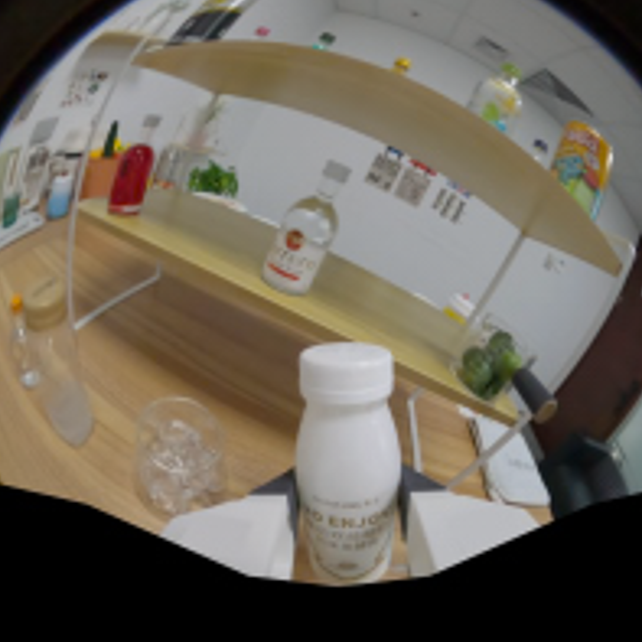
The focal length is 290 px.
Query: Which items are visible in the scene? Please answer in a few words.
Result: Bottles, a glass of ice, limes, a shelf, plants and a can.
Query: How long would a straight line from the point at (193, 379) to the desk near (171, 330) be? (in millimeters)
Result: The point at (193, 379) and the desk near (171, 330) are 92 mm apart.
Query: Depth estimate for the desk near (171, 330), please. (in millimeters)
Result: The range from the camera to the desk near (171, 330) is 348 mm.
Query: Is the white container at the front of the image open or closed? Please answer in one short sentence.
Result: It is closed with its cap on.
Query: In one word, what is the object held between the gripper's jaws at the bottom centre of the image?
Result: Bottle
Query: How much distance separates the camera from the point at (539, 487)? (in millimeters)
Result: The point at (539, 487) appears at a camera distance of 328 mm.
